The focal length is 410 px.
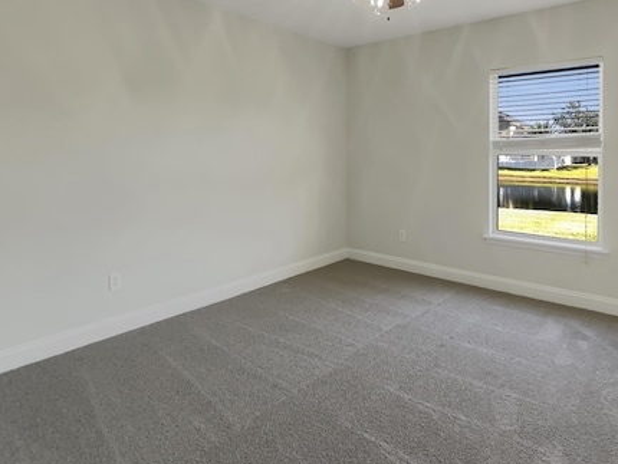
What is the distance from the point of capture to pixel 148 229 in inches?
132

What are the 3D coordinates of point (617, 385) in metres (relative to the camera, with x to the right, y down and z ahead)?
(1.74, 0.87, 2.10)

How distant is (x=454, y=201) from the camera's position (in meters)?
3.93

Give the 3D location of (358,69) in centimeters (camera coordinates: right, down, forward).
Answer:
(59, -189, 462)

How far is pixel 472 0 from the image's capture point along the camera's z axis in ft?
10.0

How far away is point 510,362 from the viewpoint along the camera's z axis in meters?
2.43

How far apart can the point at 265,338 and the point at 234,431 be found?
996 millimetres

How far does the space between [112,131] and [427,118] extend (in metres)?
2.80

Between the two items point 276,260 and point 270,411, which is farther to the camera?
point 276,260

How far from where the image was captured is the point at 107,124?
3077 mm

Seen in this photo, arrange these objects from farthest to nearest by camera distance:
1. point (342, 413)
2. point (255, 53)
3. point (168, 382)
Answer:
point (255, 53), point (168, 382), point (342, 413)

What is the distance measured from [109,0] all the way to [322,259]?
3.03 meters

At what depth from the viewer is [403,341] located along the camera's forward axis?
9.26 ft

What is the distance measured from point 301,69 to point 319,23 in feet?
1.81

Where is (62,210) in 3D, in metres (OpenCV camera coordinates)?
(-1.59, -0.15, 2.94)

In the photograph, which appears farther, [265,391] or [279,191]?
[279,191]

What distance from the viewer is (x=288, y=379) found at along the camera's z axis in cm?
244

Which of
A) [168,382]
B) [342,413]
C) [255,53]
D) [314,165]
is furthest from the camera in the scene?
[314,165]

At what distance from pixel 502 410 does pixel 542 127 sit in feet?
8.26

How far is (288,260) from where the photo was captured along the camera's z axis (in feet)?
14.4

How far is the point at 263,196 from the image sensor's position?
411 cm

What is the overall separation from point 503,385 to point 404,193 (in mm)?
2521
